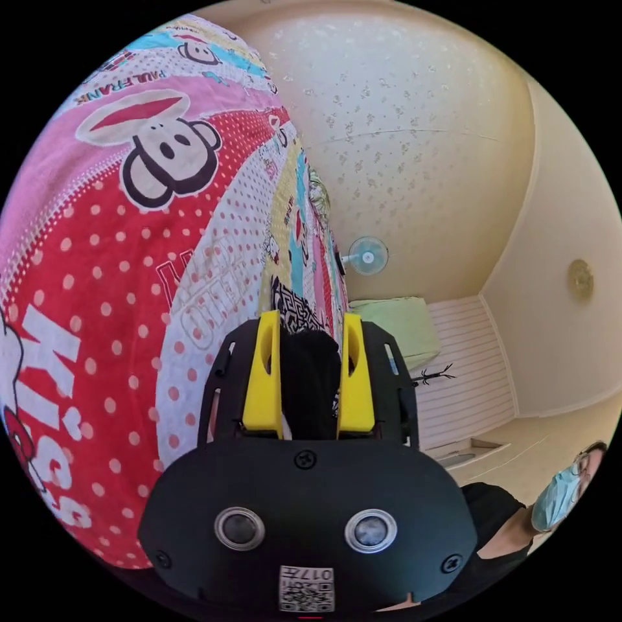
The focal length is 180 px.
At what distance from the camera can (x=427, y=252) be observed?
5.665ft

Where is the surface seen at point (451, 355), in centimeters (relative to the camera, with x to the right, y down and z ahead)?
(205.4, 54.0, 224.4)

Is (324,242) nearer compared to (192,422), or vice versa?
(192,422)

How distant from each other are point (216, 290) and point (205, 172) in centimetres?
14.5

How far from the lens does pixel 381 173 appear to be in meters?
1.053

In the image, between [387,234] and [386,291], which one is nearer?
[387,234]

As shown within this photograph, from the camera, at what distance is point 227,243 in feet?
0.590

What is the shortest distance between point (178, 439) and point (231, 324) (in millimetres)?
111

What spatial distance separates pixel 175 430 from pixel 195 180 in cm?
22.1

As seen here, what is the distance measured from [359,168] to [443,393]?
9.301 feet

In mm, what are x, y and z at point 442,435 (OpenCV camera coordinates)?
(1804, 1636, 1870)

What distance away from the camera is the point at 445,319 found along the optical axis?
2.470m

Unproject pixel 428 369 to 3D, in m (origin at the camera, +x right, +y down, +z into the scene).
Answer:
(1.652, 0.725, 2.270)

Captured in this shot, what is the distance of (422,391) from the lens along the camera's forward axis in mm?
2186

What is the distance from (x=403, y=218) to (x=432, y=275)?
1.047 meters

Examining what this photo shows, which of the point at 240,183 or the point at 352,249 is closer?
the point at 240,183

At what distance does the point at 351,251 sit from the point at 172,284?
157.5 centimetres

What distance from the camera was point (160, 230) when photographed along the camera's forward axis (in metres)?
0.098

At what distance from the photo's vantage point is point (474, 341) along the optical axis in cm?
219.1

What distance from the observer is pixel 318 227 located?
3.104 feet

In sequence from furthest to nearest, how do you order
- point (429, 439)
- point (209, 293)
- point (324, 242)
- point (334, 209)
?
point (429, 439)
point (334, 209)
point (324, 242)
point (209, 293)

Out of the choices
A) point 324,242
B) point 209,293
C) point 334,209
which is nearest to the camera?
point 209,293

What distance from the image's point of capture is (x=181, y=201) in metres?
0.116
